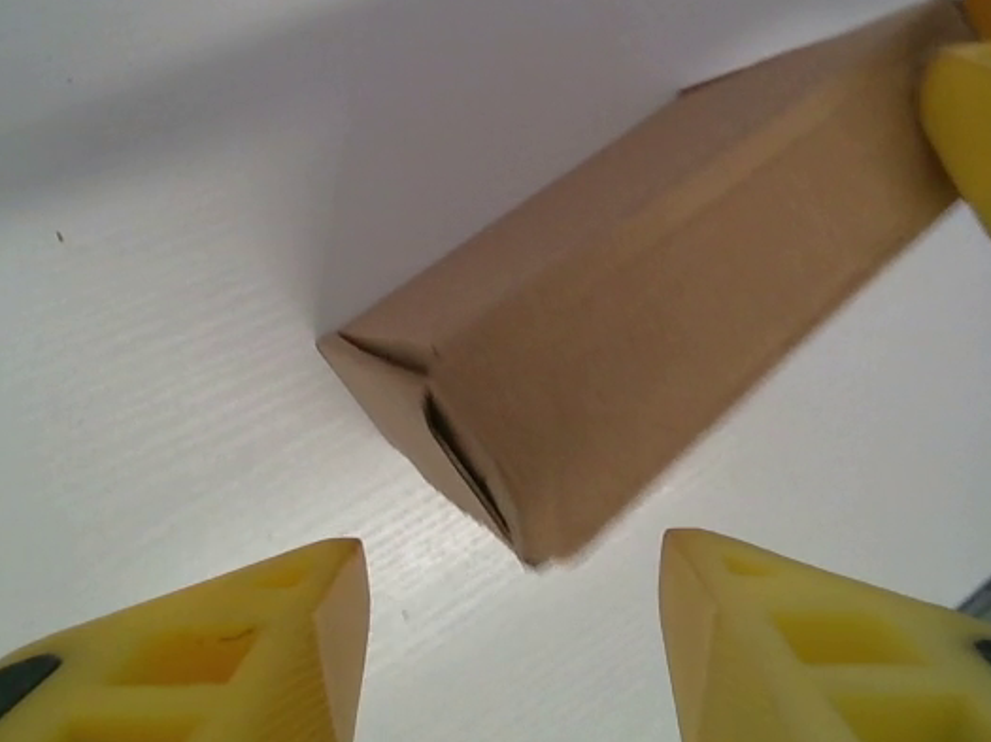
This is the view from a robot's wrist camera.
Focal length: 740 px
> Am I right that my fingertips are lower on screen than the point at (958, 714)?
No
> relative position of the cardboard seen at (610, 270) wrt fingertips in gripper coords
Right 0.018 m, then up 0.022 m, then forward 0.045 m
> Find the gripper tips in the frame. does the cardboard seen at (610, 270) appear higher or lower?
Higher
